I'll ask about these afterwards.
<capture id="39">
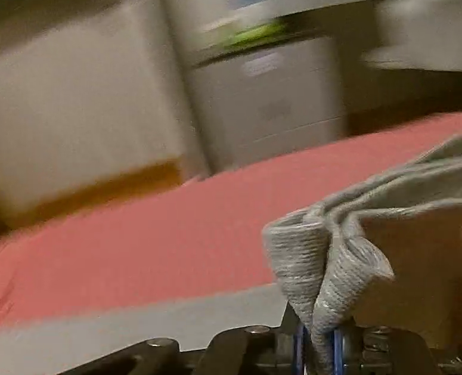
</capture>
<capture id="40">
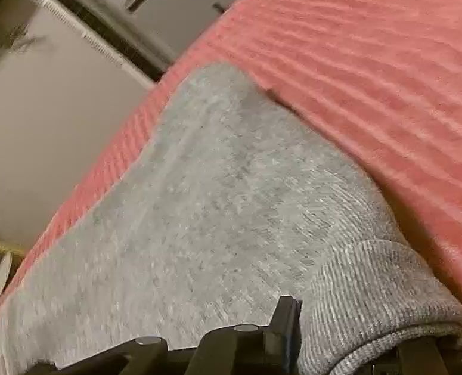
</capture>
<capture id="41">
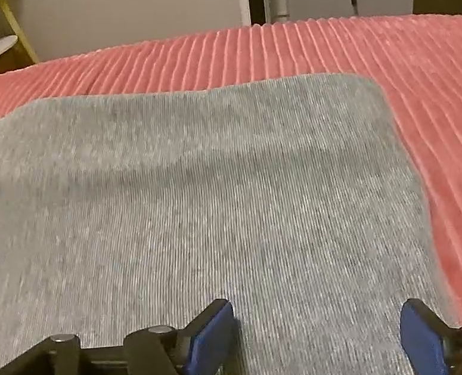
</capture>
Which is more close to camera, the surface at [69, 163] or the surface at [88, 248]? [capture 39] surface at [88, 248]
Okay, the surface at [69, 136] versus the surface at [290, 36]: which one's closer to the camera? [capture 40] surface at [290, 36]
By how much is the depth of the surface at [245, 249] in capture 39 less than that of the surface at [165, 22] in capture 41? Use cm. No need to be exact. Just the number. 138
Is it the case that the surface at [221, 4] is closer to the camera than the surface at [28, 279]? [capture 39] no
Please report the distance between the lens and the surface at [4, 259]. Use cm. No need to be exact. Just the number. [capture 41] 24
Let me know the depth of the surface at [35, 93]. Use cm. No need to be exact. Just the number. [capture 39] 186
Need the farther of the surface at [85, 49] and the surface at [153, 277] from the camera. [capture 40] surface at [85, 49]
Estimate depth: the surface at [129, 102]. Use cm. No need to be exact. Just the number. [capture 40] 189
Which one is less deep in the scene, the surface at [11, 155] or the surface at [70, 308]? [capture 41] surface at [70, 308]
